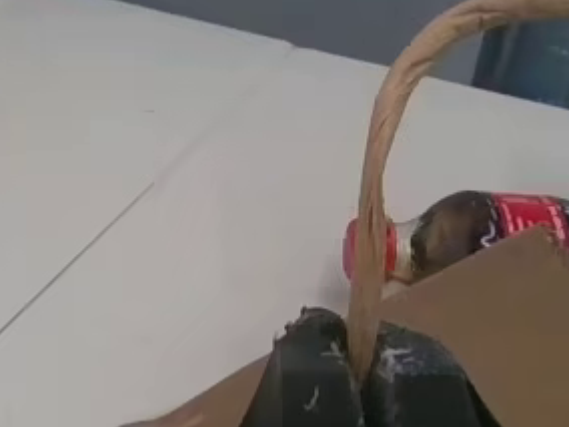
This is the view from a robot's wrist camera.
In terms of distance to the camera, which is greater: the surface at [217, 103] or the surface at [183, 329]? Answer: the surface at [217, 103]
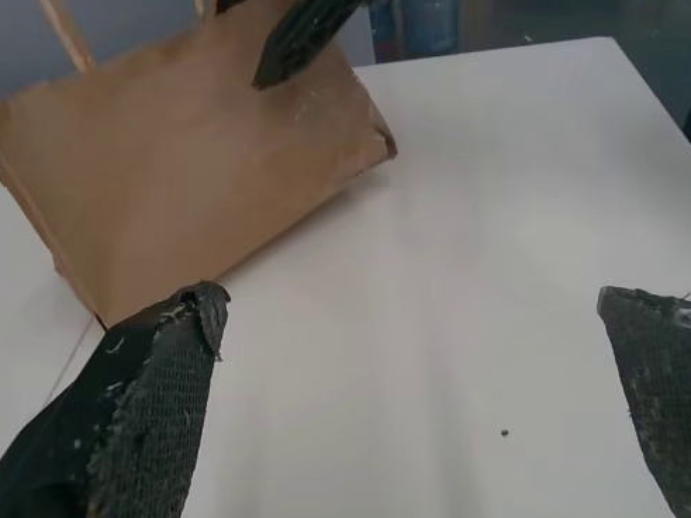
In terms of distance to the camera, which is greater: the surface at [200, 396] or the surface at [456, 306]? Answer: the surface at [456, 306]
